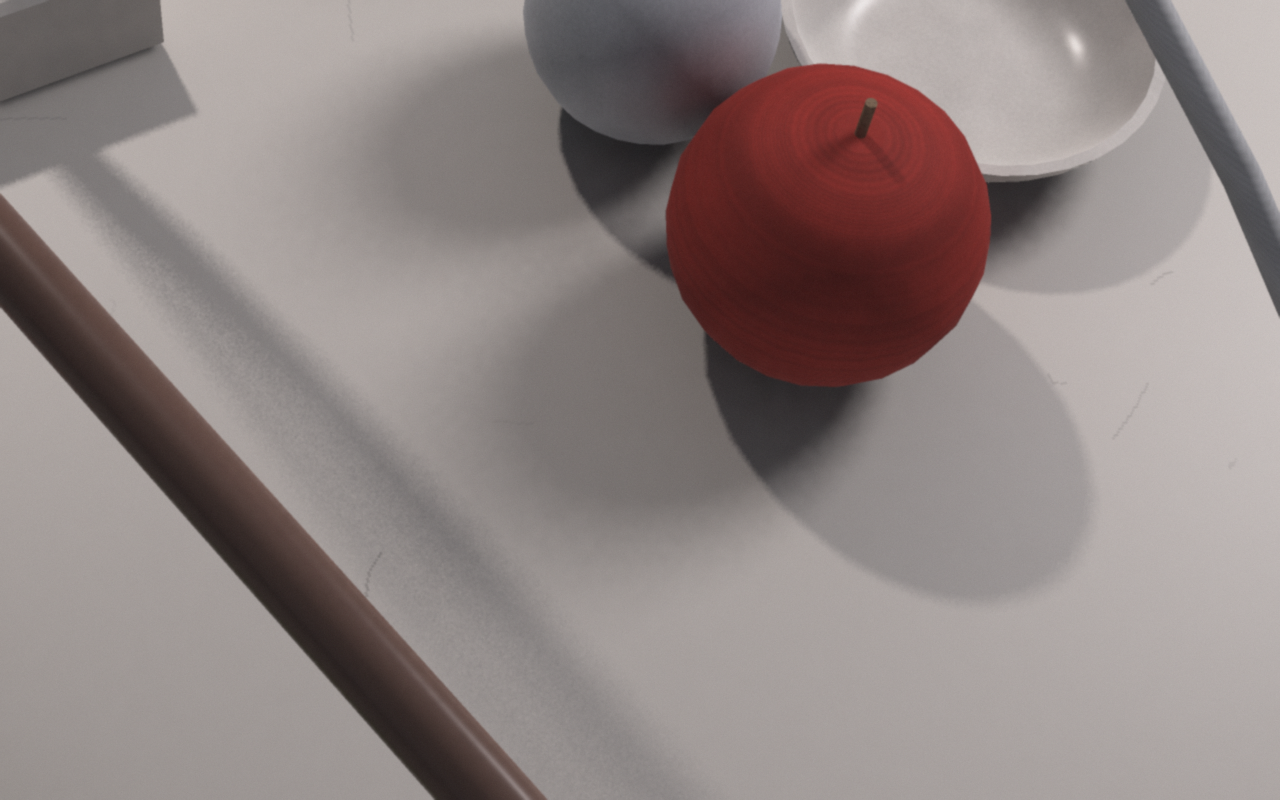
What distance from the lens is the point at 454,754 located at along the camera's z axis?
199mm

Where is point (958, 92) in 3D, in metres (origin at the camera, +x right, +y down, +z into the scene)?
(0.080, -0.077, 0.526)

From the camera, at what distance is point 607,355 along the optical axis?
476 mm

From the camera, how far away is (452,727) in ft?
0.656

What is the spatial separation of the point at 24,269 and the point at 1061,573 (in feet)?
0.966

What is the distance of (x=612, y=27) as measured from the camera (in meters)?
0.463

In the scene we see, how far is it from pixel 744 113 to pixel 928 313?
57mm

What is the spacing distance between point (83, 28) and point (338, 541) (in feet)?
0.454

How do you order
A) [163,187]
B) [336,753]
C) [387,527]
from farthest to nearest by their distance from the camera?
[163,187], [387,527], [336,753]

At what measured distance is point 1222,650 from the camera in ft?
1.503

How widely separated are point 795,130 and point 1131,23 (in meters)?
0.136

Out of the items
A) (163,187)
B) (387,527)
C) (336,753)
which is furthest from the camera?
(163,187)

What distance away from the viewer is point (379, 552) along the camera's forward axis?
1.453 feet

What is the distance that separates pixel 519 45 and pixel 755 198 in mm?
113

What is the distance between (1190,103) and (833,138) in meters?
0.217

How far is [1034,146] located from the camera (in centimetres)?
51.8

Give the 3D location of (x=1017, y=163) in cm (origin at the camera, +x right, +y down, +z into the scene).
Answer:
(9.2, -5.8, 51.0)

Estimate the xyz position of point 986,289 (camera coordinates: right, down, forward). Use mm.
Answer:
(83, -26, 500)

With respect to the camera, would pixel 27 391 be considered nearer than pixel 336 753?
No

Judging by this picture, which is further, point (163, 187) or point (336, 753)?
point (163, 187)

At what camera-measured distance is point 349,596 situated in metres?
0.205

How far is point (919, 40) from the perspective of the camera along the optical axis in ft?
1.748
